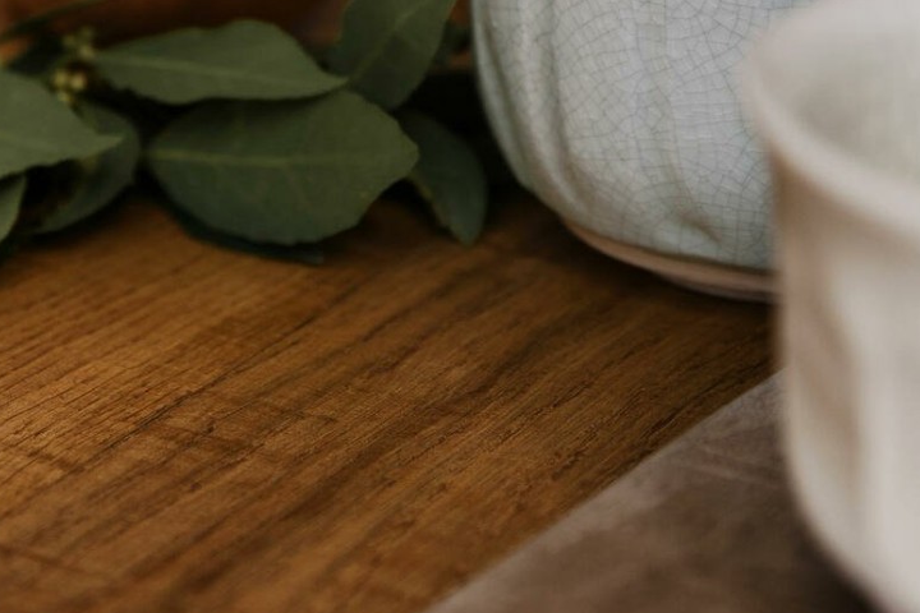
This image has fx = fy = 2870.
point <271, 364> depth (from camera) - 461 millimeters
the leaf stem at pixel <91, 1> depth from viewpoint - 515 millimeters
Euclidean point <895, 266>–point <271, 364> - 145 millimeters
